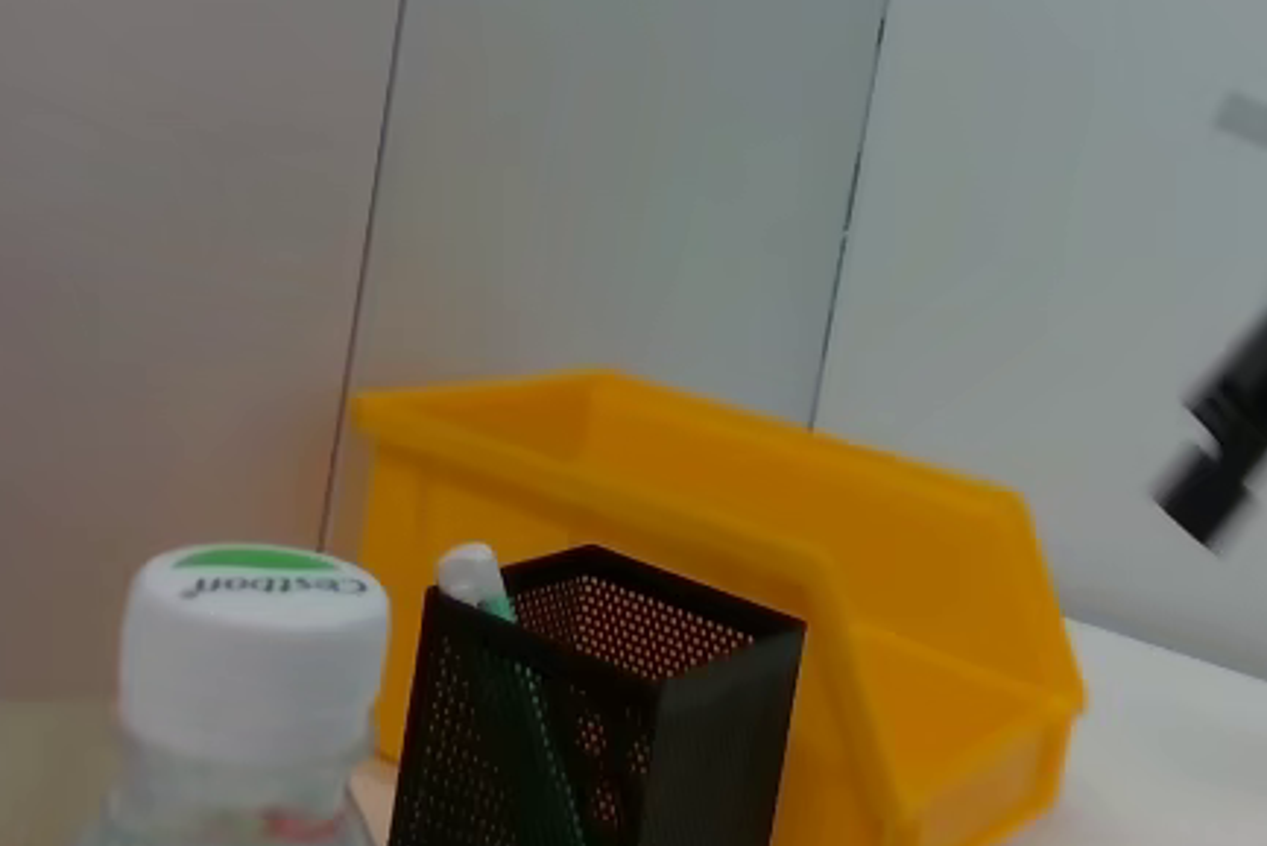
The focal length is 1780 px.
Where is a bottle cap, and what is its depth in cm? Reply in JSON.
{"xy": [256, 642], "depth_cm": 20.9}
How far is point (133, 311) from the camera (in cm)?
52.6
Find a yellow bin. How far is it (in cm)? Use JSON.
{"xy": [937, 677], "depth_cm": 60.0}
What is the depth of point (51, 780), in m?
0.450
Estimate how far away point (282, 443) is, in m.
0.595
